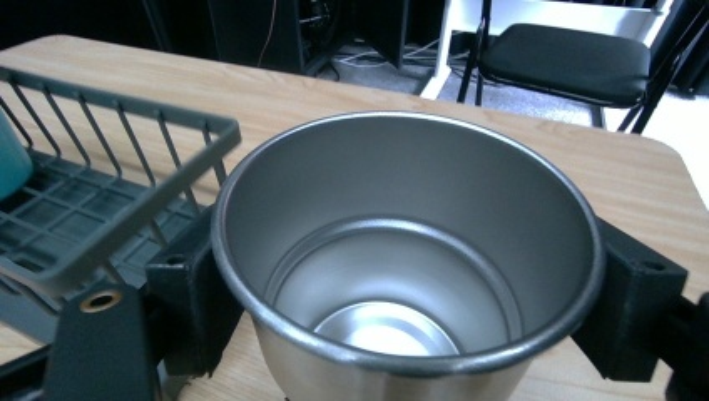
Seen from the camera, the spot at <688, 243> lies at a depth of 237 millimetres.
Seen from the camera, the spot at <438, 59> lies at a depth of 1678 millimetres.
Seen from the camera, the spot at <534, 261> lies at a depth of 91 millimetres.
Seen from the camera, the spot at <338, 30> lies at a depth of 1911 millimetres.
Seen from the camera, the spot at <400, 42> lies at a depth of 1527 millimetres.
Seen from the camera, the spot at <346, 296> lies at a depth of 127 millimetres.
